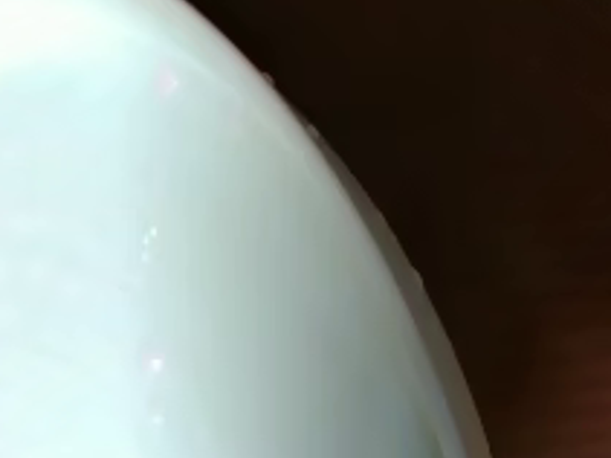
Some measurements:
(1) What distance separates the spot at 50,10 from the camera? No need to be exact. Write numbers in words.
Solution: thirteen centimetres
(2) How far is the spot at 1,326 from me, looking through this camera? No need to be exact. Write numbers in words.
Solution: fourteen centimetres
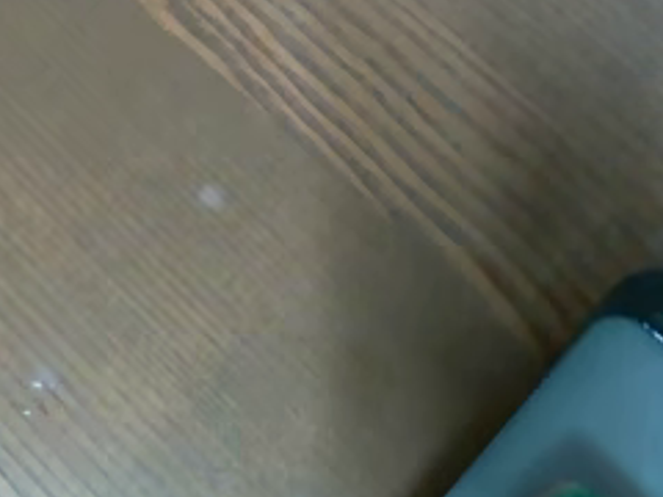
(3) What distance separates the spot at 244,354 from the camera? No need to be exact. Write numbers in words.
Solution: thirty-three centimetres
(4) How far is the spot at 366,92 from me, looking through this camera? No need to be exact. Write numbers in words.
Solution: thirty-six centimetres
